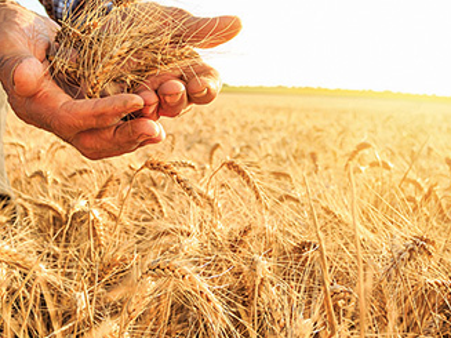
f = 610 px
- Checking: how far is the handful of wheat from my camera right now in centimetres? Roughly is fine. Just the number.
= 56
- Less than 80 cm between the lens and the surface at (109, 13)? Yes or no?
= Yes
- what is distance between the handful of wheat located at (119, 44) and the surface at (82, 44)
Answer in centimetres. Roughly is fine. Just the number.
= 3
- Can you tell if the surface at (82, 44) is more than 100 cm away from the camera? Yes or no?
= No
- What's the as-the-crow-flies distance from the surface at (142, 35) to the surface at (109, 13) in centimetres? Roughly is fine. Just the number.
= 4
- Report the depth value at the surface at (142, 35). Answer in centimetres. Roughly is fine. Just the number.
= 59
